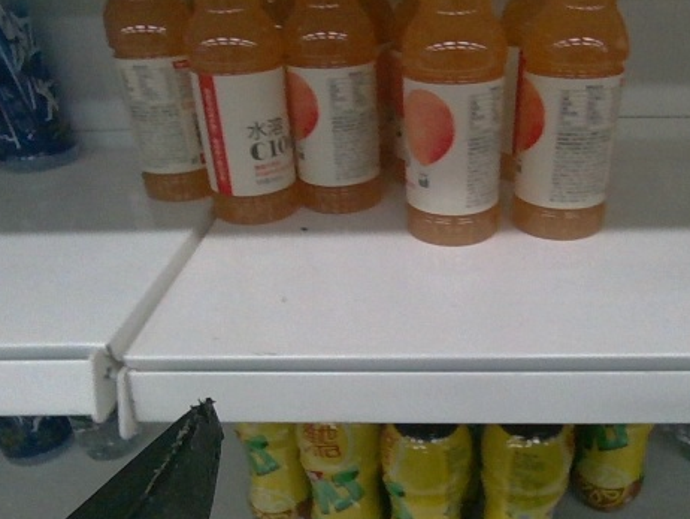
the orange drink bottles at pixel (448,117) camera depth - 351mm
nearer item, the spot at pixel (608,62) vs the spot at pixel (277,90) - the spot at pixel (608,62)
the spot at pixel (75,80) camera range - 586mm
